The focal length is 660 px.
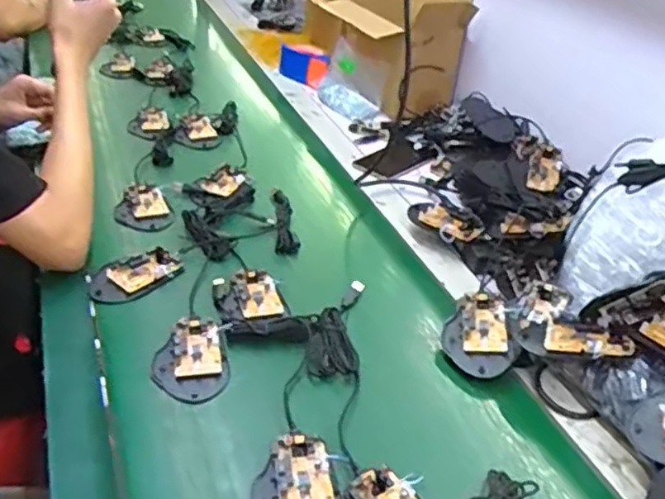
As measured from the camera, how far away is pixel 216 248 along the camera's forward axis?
80.3 cm

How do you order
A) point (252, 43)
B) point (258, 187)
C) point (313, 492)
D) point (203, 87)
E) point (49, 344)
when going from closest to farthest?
point (313, 492) < point (49, 344) < point (258, 187) < point (203, 87) < point (252, 43)

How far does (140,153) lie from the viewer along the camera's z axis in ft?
3.37

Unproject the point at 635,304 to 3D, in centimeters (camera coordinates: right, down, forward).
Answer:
(29.2, 5.3, 63.4)

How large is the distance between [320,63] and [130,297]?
70.0 cm

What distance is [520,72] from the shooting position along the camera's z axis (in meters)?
1.16

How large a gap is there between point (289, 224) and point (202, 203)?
12.3 centimetres

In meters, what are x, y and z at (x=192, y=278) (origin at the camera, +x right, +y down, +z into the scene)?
(-0.162, 0.033, 0.763)

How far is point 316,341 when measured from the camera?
0.68m

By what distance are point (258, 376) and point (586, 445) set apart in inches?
12.44

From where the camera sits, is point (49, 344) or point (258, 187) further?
point (258, 187)

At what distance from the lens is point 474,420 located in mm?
622

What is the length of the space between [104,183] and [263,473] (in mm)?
571

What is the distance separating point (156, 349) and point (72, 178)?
22.4 cm

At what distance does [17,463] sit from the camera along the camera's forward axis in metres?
1.01

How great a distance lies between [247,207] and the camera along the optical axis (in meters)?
0.90

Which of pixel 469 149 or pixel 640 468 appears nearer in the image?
pixel 640 468

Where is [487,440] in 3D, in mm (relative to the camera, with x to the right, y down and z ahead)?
(142, 175, 603)

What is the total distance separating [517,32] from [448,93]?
153 mm

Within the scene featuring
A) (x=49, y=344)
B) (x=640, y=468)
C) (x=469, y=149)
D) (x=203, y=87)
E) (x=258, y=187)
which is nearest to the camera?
(x=640, y=468)

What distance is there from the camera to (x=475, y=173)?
1008 millimetres

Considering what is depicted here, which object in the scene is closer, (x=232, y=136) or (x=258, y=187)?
(x=258, y=187)

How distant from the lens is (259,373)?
648 millimetres
